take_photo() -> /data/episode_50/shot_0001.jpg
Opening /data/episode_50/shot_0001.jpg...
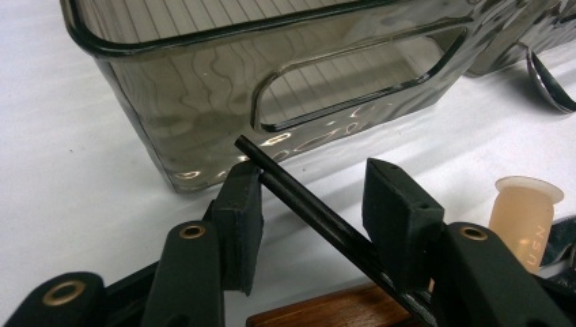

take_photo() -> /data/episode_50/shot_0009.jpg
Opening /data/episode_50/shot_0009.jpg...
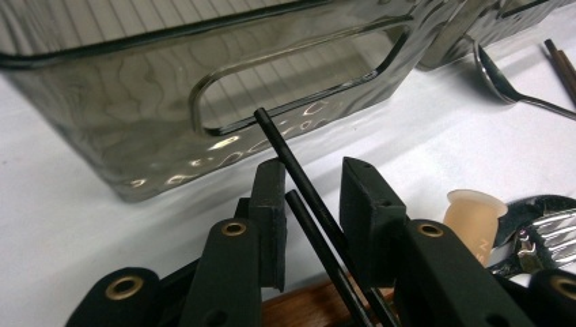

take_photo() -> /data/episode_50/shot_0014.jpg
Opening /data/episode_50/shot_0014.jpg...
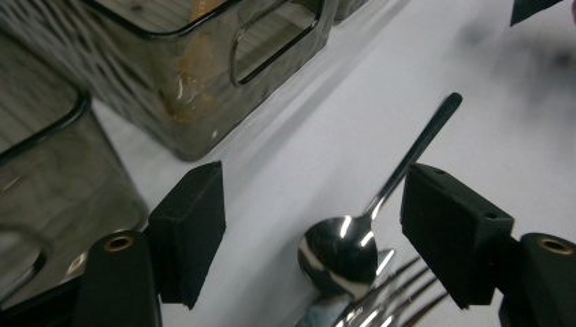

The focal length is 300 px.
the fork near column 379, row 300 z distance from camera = 136 millimetres.
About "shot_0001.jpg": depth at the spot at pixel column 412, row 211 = 68 millimetres.
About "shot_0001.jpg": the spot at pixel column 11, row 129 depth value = 126 millimetres.
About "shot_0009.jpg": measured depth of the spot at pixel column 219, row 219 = 123 millimetres.
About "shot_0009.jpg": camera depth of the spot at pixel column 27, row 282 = 100 millimetres.
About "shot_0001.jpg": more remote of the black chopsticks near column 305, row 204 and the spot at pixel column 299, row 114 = The spot at pixel column 299, row 114.
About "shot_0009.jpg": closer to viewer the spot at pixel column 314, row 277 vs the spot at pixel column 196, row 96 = The spot at pixel column 196, row 96.
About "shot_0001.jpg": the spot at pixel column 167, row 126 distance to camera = 79 millimetres.
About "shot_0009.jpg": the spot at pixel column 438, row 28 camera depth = 122 millimetres.
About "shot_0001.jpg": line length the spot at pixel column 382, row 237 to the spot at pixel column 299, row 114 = 83 millimetres.
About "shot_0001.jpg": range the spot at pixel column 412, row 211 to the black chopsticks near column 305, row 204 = 30 millimetres.
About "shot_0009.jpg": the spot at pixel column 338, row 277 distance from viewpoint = 83 millimetres.
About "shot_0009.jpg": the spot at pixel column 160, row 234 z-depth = 115 millimetres.
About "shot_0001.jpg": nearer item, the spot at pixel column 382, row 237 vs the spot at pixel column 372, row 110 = The spot at pixel column 382, row 237.
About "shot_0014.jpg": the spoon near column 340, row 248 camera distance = 133 millimetres.
